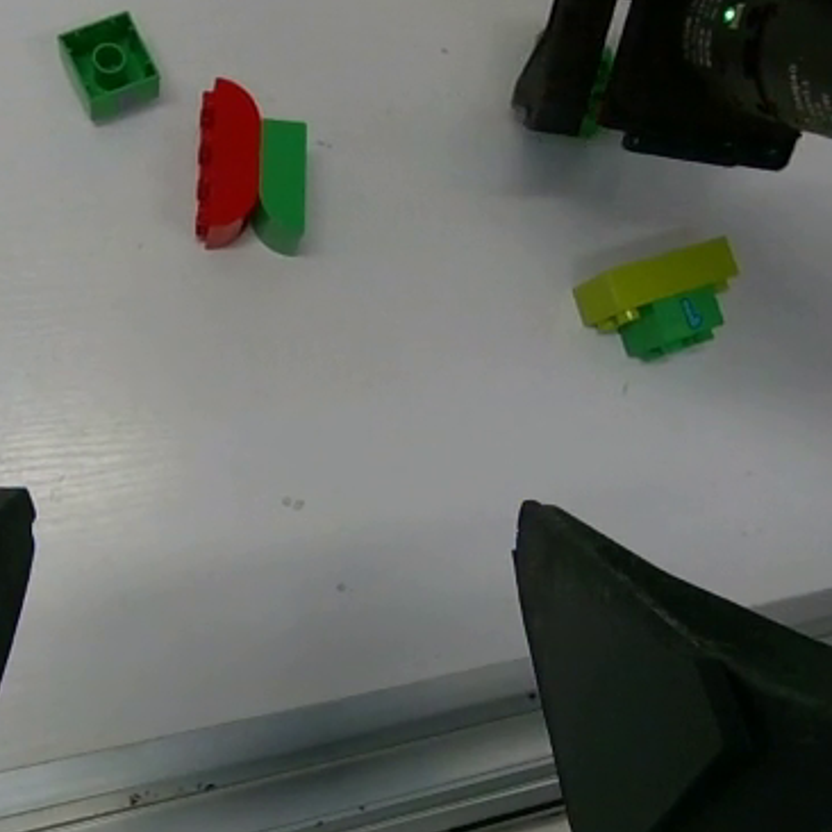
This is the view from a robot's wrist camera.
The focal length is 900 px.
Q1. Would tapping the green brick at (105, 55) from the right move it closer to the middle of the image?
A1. no

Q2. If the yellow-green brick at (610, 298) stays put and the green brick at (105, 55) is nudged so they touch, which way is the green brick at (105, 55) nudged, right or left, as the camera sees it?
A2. right

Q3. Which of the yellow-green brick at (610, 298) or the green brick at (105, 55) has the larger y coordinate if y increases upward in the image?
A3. the green brick

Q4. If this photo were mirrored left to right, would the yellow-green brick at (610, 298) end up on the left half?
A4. yes

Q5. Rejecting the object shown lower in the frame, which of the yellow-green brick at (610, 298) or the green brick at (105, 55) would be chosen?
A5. the green brick

